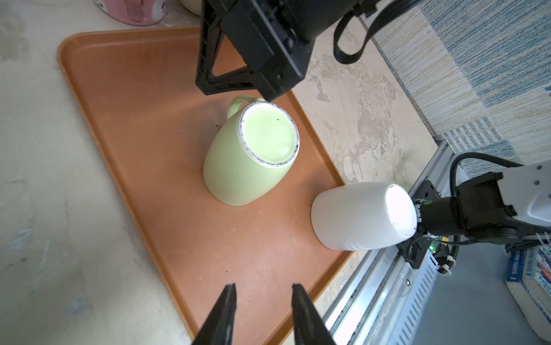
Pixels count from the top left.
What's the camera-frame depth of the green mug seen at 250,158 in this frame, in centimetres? Around 15.1 cm.
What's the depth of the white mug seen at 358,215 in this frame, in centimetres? Around 21.6 cm.
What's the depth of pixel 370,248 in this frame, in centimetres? Around 22.6 cm.
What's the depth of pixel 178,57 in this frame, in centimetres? Around 26.4 cm.
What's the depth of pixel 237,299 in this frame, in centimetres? Around 20.8 cm.
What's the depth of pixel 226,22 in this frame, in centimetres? Around 9.3 cm.
